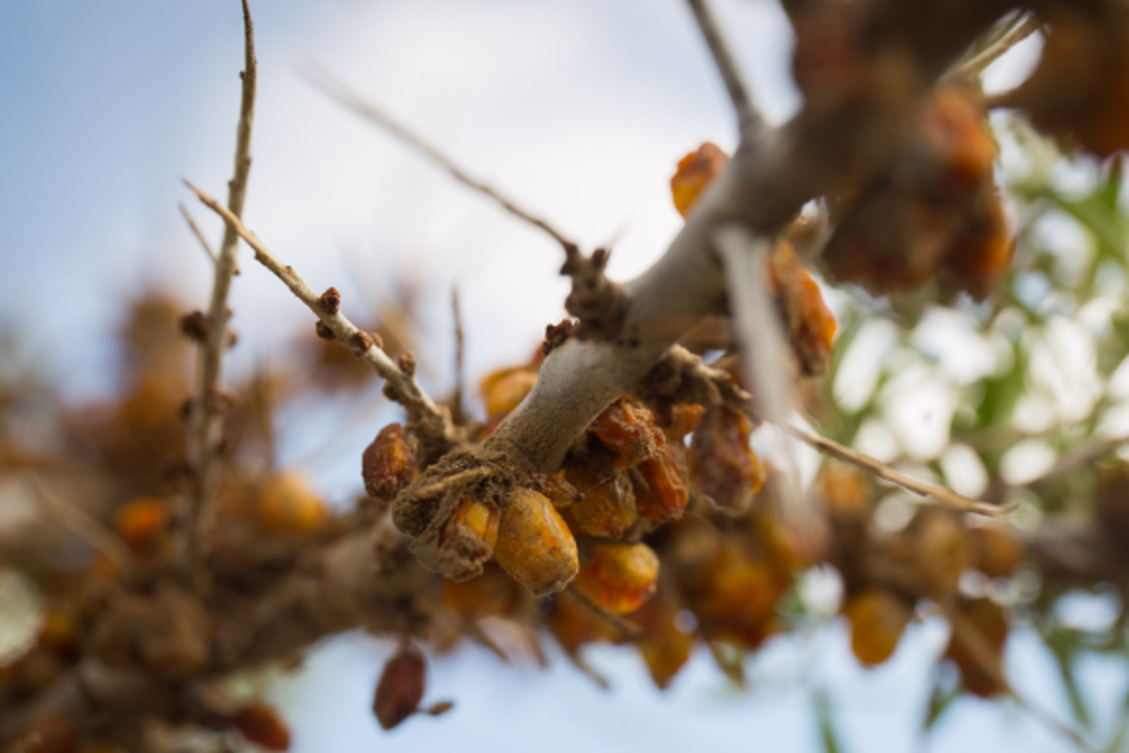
The dry twig near (340, 325) measures 0.2 centimeters across.
Measured from the camera, the dry twig near (340, 325) is 7.7 centimeters away.
The knot on branch near (592, 295) has a depth from the camera of 7.2 centimeters.
The sea buckthorn berry near (724, 458) has a depth from the camera of 8.0 centimeters.
